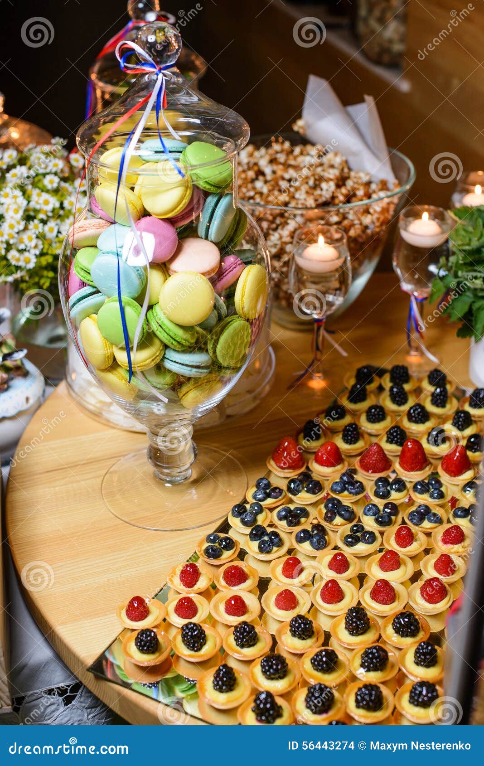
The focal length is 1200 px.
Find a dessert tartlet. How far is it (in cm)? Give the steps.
Pixel: (317, 705)
Edge pixels: (292, 705), (344, 705)
Apparent size = 344 - 292 = 52 px
Physical size ≈ 3.8 cm
Depth = focal length · physical size / apparent size = 1200 · 3.8 / 52 = 87.7 cm
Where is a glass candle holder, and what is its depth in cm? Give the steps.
Pixel: (318, 287)
Edge pixels: (312, 387), (322, 225)
Apparent size = √((322 - 312)² + (387 - 225)²) = 162 px
Physical size ≈ 16.1 cm
Depth = focal length · physical size / apparent size = 1200 · 16.1 / 162 = 119.3 cm
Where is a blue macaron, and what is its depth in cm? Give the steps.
Pixel: (115, 273)
Edge pixels: (92, 265), (143, 286)
Apparent size = √((143 - 92)² + (286 - 265)²) = 55 px
Physical size ≈ 4.3 cm
Depth = focal length · physical size / apparent size = 1200 · 4.3 / 55 = 93.8 cm
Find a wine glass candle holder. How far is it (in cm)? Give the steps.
Pixel: (419, 271)
Edge pixels: (414, 375), (422, 205)
Apparent size = √((422 - 414)² + (375 - 205)²) = 170 px
Physical size ≈ 17.4 cm
Depth = focal length · physical size / apparent size = 1200 · 17.4 / 170 = 122.8 cm
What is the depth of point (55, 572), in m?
1.016
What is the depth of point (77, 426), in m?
1.177
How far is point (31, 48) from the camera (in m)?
1.710
